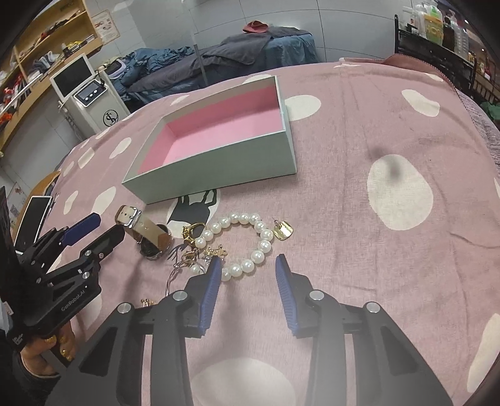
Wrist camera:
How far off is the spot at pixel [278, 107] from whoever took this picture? Estimated at 24.5 centimetres.
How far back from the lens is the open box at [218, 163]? 16.4 centimetres or so.
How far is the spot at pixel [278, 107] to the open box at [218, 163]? 14.9 centimetres
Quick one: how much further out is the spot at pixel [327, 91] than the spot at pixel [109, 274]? 5.9 centimetres.
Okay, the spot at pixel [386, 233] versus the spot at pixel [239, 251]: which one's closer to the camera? The spot at pixel [386, 233] is nearer.
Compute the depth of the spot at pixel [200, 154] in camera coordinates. 15.6 centimetres from the camera.
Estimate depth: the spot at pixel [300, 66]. 32.8 centimetres.
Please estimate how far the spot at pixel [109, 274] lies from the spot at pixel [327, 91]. The distance is about 38.5 centimetres.
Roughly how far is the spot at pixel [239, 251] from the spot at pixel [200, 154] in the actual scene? ~8.8 centimetres
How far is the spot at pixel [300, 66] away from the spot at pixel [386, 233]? Approximately 40.2 centimetres.
